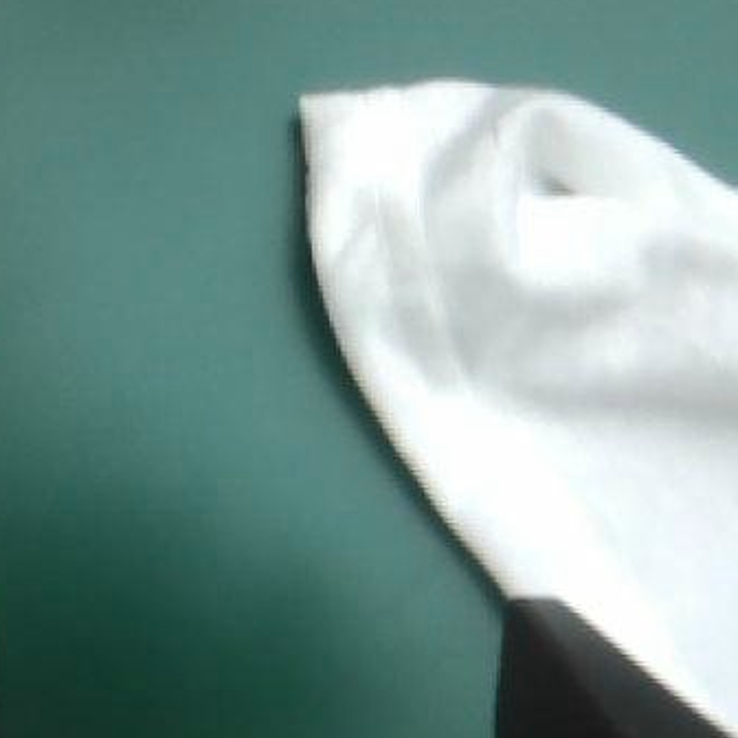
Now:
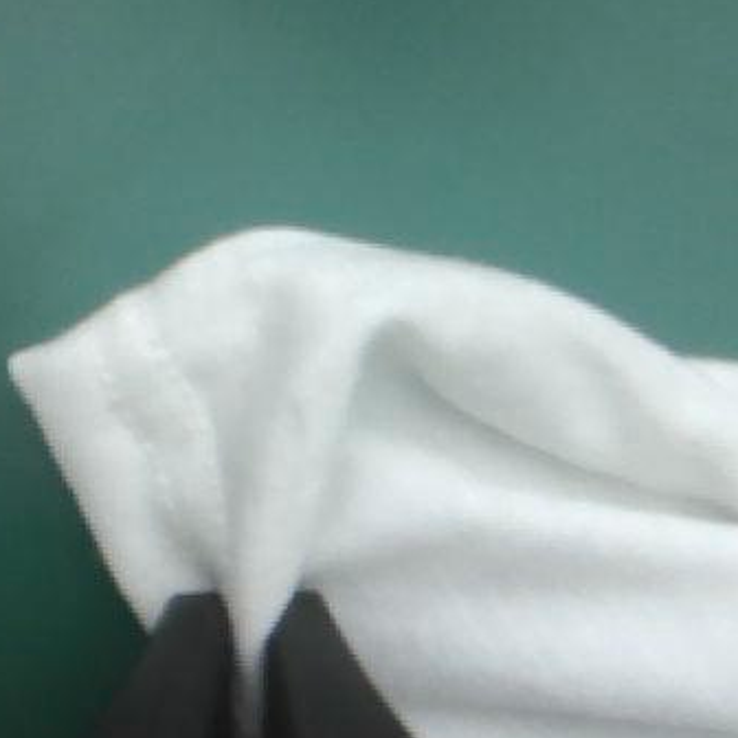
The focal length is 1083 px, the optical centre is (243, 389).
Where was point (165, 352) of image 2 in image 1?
[373, 182]
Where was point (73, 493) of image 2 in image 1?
[307, 258]
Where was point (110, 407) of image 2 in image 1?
[338, 209]
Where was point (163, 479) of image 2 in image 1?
[364, 254]
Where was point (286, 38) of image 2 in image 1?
[457, 16]
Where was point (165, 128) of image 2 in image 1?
[381, 57]
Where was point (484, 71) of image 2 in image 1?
[567, 53]
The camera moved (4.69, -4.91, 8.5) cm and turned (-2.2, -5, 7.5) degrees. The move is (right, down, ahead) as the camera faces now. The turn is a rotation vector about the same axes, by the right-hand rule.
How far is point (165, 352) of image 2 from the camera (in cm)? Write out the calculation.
Match in image 1: (373, 182)
Lens distortion: small
Without the rotation = (373, 182) rotated by (2.2, 5, -7.5) degrees = (440, 114)
Disparity in x = 440 - 165 = 275 px
Pixels from centre = 440 - 243 = 197 px
Depth = (focal length * move right - pixels from centre * move ahead) / disparity = (1083 * 4.69 - 197 * 8.5) / 275 = (5079.27 - 1674.5) / 275 = 3404.77 / 275 = 12.4 cm
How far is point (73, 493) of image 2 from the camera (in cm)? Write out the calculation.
Match in image 1: (307, 258)
Lens distortion: small
Without the rotation = (307, 258) rotated by (2.2, 5, -7.5) degrees = (382, 201)
Disparity in x = 382 - 73 = 309 px
Pixels from centre = 382 - 243 = 139 px
Depth = (focal length * move right - pixels from centre * move ahead) / disparity = (1083 * 4.69 - 139 * 8.5) / 309 = (5079.27 - 1181.5) / 309 = 3897.77 / 309 = 12.6 cm
